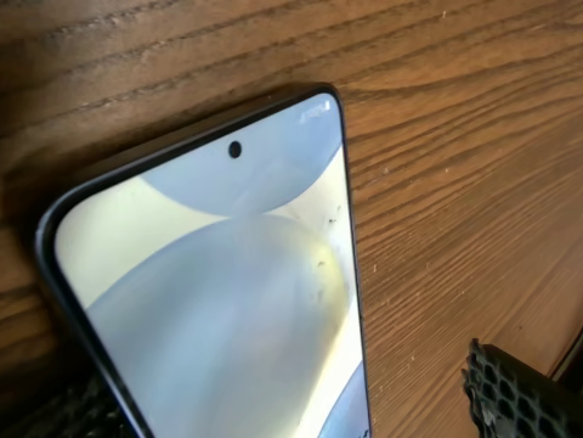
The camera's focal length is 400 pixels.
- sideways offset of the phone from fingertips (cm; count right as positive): -2.4
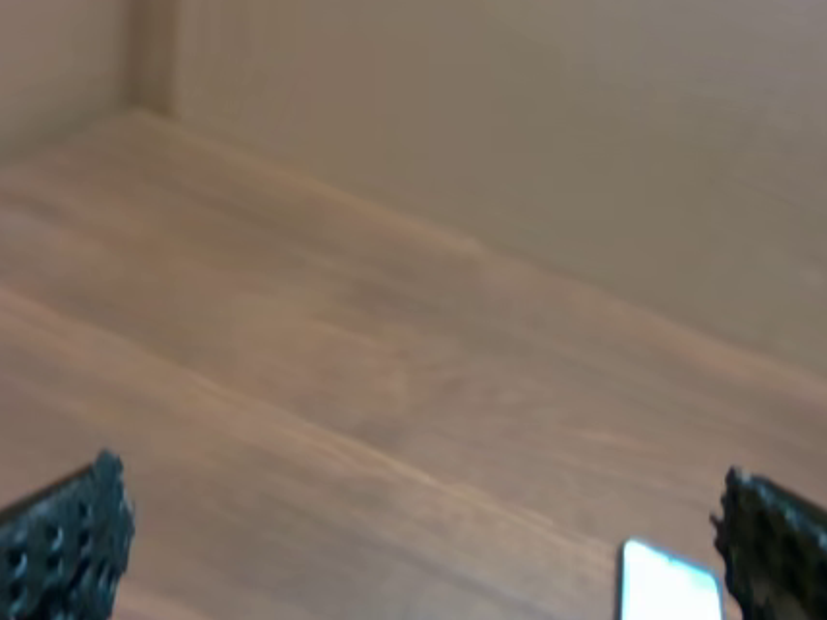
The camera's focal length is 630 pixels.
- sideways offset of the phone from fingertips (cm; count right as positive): 17.2
